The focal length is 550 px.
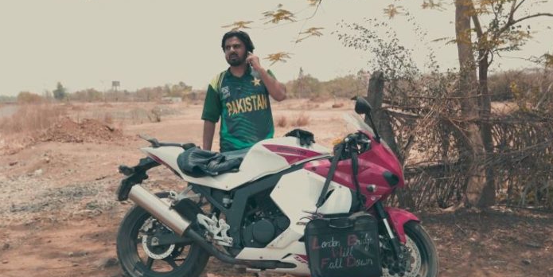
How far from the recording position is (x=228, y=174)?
3.99 m

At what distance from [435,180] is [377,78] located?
1.28 meters

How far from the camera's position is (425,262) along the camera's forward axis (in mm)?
3873

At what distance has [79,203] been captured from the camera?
722cm

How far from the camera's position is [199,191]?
4137 millimetres

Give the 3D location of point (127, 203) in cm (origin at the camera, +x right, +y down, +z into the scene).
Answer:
(-197, 86, 722)

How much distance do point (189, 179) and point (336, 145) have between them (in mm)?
1133

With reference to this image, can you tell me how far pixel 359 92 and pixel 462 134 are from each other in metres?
1.38

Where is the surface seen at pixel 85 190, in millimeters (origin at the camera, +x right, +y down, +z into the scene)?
(-2828, 772, 8081)

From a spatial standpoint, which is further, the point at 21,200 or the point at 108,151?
the point at 108,151

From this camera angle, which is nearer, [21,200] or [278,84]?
[278,84]

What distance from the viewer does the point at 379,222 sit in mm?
3840

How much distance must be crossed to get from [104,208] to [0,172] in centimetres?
558

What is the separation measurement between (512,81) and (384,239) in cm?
306

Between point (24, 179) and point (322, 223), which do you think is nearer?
point (322, 223)

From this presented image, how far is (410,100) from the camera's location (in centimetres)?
588

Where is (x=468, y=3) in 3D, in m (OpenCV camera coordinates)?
(2.09, -1.47, 6.01)

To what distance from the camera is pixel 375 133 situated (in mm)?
3843

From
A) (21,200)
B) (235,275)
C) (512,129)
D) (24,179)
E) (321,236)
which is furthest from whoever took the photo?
(24,179)

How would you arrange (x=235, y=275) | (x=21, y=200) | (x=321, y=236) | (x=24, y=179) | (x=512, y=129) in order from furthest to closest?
(x=24, y=179) > (x=21, y=200) > (x=512, y=129) > (x=235, y=275) > (x=321, y=236)

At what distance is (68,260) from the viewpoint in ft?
16.5

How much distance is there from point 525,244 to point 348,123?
8.75 feet

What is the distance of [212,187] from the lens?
13.3 ft
